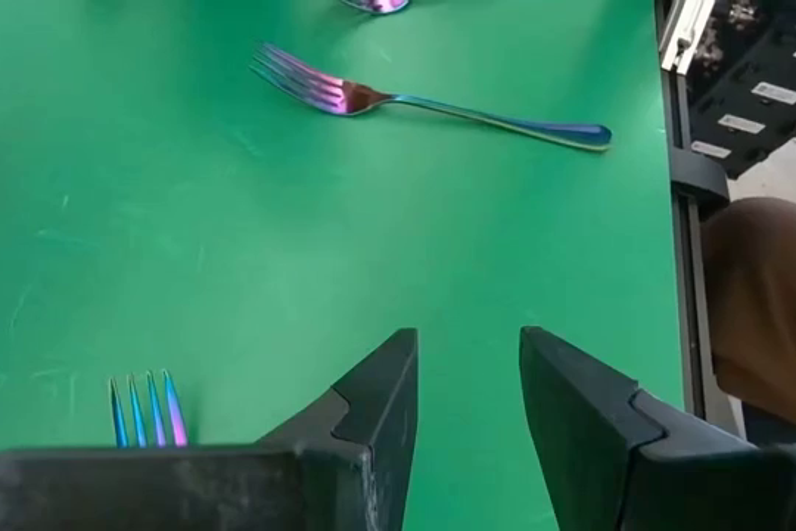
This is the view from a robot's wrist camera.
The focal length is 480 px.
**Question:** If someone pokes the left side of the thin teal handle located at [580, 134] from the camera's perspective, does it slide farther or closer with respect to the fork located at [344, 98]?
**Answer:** farther

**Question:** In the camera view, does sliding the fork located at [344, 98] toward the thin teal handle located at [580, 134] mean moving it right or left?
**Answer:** right

